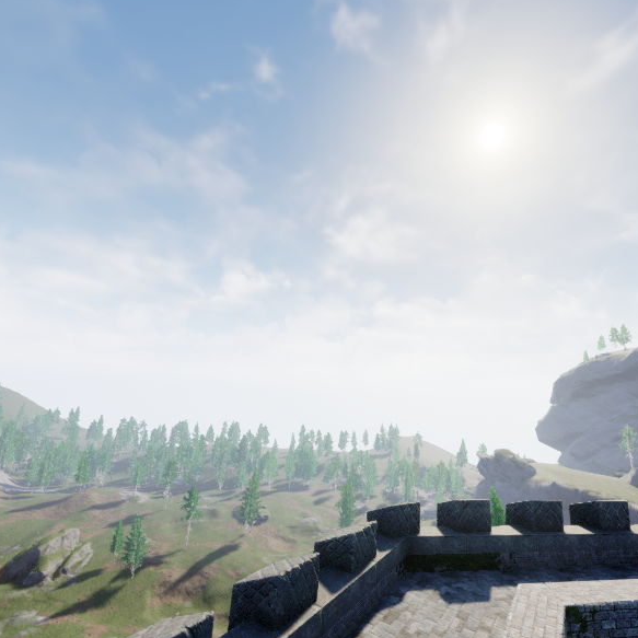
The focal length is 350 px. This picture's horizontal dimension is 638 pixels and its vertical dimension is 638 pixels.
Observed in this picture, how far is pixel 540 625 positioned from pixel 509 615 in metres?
0.56

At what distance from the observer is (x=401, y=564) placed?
34.5 feet

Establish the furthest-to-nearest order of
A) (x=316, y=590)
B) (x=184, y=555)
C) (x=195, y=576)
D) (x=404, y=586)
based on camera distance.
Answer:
(x=184, y=555), (x=195, y=576), (x=404, y=586), (x=316, y=590)

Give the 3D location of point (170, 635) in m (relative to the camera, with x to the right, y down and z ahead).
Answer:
(-2.02, 4.39, 4.72)

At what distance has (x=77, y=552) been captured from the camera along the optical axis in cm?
6584

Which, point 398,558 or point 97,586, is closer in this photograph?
point 398,558

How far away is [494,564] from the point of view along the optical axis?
446 inches

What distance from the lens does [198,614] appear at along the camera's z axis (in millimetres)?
5350

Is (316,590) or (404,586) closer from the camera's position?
(316,590)

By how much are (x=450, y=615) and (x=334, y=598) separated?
12.0 ft

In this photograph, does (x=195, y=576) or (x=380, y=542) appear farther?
(x=195, y=576)

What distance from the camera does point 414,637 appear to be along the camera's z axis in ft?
25.6

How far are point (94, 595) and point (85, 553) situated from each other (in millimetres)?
14106

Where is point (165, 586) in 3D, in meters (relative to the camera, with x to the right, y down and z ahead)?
(-26.98, 48.14, 61.47)

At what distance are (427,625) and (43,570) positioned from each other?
7854cm

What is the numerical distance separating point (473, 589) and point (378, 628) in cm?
380

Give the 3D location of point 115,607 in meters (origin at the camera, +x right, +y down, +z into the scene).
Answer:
(-32.03, 46.41, 54.98)

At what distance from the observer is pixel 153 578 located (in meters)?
62.2

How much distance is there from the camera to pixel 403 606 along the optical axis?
8959 mm

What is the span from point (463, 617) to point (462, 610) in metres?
0.34

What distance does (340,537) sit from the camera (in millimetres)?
8850

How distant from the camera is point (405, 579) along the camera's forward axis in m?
10.4

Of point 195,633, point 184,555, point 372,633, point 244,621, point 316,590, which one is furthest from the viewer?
point 184,555
